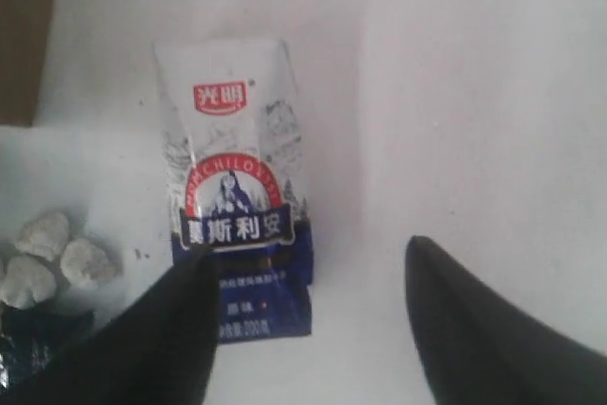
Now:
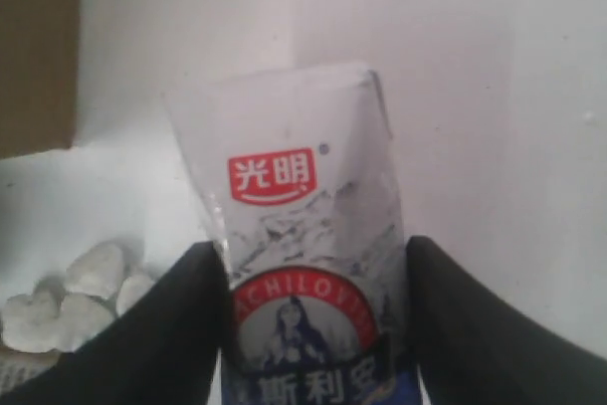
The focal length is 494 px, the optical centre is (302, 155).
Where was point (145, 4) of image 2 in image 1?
[105, 14]
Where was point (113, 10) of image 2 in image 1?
[76, 16]
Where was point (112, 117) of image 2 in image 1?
[68, 103]
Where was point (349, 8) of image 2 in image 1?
[270, 31]
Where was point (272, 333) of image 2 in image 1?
moved
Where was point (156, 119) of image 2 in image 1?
[107, 107]
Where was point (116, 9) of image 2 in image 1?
[79, 16]
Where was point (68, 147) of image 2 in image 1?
[26, 127]
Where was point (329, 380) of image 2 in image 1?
moved
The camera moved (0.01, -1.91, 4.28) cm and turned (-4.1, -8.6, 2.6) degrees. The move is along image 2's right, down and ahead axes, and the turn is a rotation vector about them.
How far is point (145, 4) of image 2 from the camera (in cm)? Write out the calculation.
Same point in image 1: (105, 14)
Lens distortion: small
Corrected for the turn = (105, 14) rotated by (4.1, 8.6, -2.6) degrees = (177, -10)
Parallax in x = 177 − 145 = 32 px
Pixels from centre = 177 − 302 = -125 px
Depth = (focal length × move right − pixels from centre × move ahead) / parallax = (494 × 0.01 − (-125) × 4.28) / 32 = (4.94 − (-535)) / 32 = 539.94 / 32 = 16.9 cm
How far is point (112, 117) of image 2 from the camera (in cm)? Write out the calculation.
Same point in image 1: (68, 103)
Lens distortion: small
Corrected for the turn = (68, 103) rotated by (4.1, 8.6, -2.6) degrees = (149, 79)
Parallax in y = 79 − 117 = -38 px
Pixels from centre = 79 − 155 = -76 px
Depth = (focal length × move down − pixels from centre × move ahead) / parallax = (494 × (-1.91) − (-76) × 4.28) / (-38) = (-943.54 − (-325.28)) / (-38) = -618.26 / (-38) = 16.3 cm
